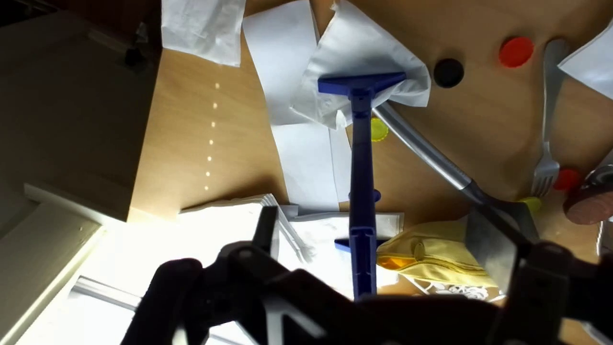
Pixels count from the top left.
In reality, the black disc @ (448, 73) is 3.2cm wide.
